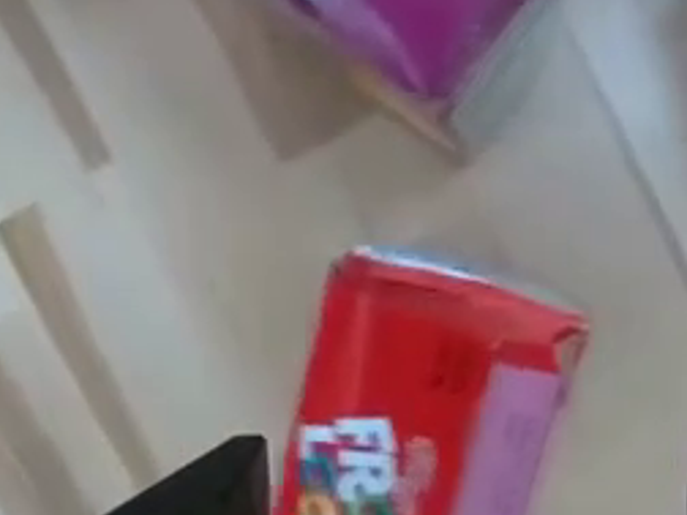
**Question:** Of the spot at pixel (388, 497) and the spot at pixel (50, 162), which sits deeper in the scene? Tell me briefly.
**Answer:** The spot at pixel (50, 162) is farther.

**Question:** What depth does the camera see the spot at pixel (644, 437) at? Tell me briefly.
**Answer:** I'd estimate 24.0 centimetres.

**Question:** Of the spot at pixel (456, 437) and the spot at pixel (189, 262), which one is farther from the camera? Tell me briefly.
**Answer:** the spot at pixel (189, 262)

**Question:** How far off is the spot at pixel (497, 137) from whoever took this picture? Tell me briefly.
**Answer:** Around 24.6 centimetres.

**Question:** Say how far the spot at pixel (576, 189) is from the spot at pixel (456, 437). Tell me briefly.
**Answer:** That's roughly 13.3 centimetres.

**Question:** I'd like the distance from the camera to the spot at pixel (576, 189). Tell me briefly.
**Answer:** It's about 24.2 centimetres away.

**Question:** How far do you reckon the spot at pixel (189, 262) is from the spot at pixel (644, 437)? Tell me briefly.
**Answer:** About 14.1 centimetres, straight-line.

